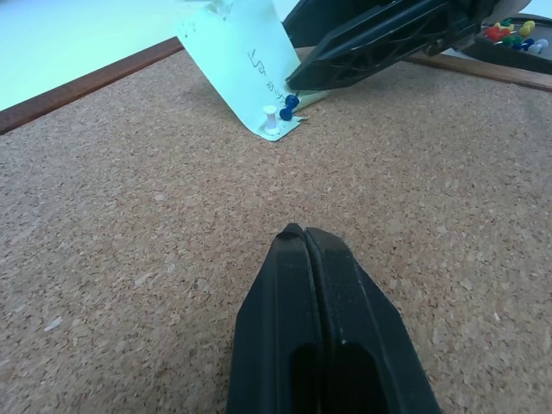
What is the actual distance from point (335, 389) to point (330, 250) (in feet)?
0.102

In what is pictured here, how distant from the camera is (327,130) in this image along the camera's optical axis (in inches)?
6.29

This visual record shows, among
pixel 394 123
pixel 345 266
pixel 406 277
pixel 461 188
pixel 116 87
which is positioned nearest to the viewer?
pixel 345 266

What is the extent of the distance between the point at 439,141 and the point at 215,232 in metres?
0.110

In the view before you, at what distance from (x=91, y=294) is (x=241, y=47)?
12.9 centimetres

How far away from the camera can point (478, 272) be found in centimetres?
10.5

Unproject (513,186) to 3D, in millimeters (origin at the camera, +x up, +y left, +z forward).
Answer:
(9, -93, 132)

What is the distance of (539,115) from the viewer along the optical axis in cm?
17.0

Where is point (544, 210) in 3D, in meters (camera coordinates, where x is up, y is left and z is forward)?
(0.000, -0.099, 0.123)

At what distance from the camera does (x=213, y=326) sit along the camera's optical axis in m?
0.093

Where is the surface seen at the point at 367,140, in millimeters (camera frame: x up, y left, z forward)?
(32, -42, 155)

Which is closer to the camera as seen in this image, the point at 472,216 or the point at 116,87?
the point at 472,216

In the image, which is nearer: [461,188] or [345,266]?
[345,266]

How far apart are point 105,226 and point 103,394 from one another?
0.187 ft

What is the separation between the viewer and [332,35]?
15.9cm

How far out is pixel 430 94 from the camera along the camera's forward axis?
18.6cm

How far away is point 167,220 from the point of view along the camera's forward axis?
120 mm

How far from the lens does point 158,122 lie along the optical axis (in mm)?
166

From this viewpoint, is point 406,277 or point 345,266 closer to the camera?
point 345,266

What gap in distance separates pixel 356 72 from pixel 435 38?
4.1 cm

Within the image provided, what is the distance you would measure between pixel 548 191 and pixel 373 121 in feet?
0.253

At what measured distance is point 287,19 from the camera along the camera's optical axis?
0.194 meters

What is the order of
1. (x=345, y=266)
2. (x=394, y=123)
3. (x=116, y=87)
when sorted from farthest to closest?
(x=116, y=87)
(x=394, y=123)
(x=345, y=266)
